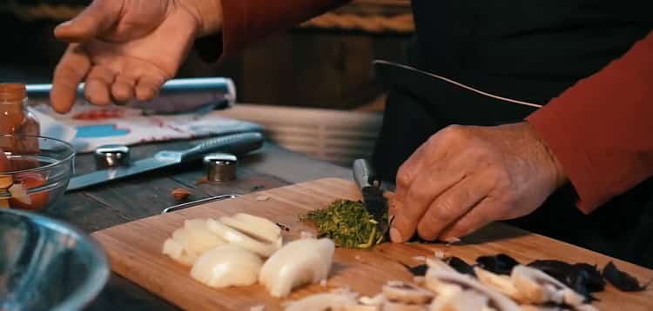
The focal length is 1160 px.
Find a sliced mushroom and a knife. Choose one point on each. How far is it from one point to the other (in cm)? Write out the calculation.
Sliced mushroom: at (541, 287), depth ~ 85.7 cm
Knife: at (171, 158), depth ~ 122.4 cm
Difference in the image plane ~ 33.8 cm
Depth difference = 122.4 - 85.7 = 36.7 cm
Straight-line distance = sqrt(difference in the image plane**2 + depth difference**2) = sqrt(33.8**2 + 36.7**2) = 49.9 cm
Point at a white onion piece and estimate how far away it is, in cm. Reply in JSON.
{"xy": [297, 266], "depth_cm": 87.7}
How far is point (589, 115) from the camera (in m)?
0.96
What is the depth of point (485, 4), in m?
1.13
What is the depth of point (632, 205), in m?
1.10
